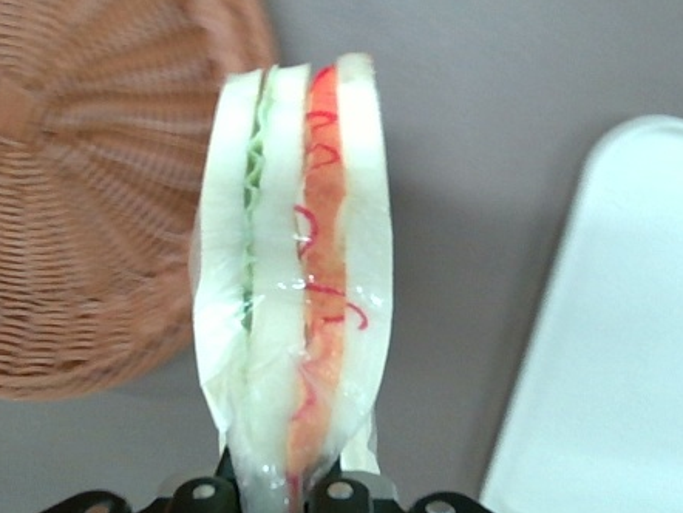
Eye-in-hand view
How far away from the viewer does the reddish-brown wicker basket at x=8, y=136 sit? Tell me briefly. If it isn't there, say "skip". Depth: 12 inches.
Distance between the spot at x=558, y=297 and the spot at x=614, y=363 please
Tell me briefly. That's roughly 2 inches.
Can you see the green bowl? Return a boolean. False
